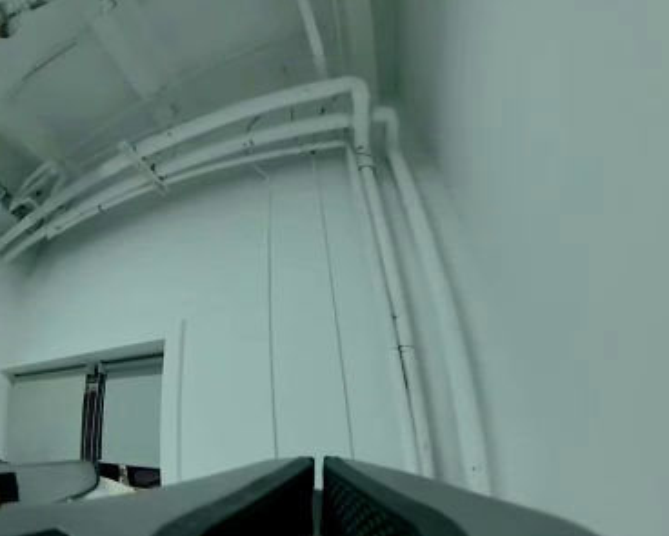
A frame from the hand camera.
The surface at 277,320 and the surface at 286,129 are 1.0 metres apart.
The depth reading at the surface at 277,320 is 1.2 metres.
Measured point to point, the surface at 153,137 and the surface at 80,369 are 1.6 metres apart.
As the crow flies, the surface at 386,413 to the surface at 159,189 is 1.9 metres.
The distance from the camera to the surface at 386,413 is 0.9 metres.
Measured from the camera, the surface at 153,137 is 1.4 metres away.
